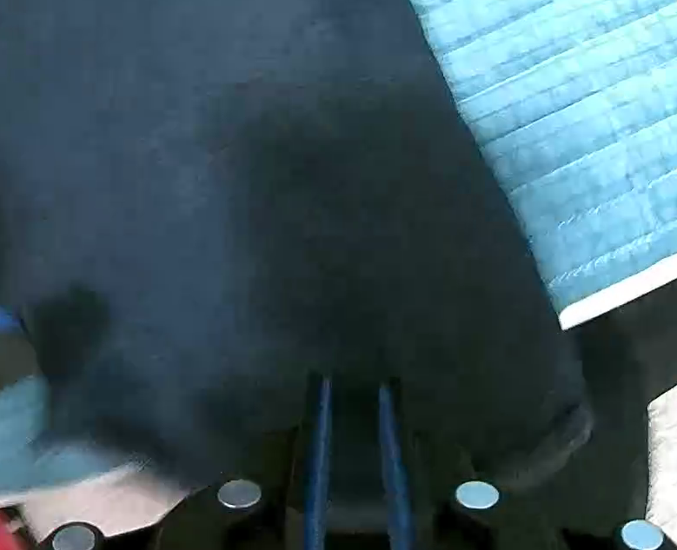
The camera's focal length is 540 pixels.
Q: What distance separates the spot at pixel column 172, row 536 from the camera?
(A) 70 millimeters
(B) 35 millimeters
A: (A)
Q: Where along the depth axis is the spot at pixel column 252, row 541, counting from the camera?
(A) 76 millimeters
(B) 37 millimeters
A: (A)
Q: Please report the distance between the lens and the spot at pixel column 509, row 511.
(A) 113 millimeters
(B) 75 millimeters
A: (B)
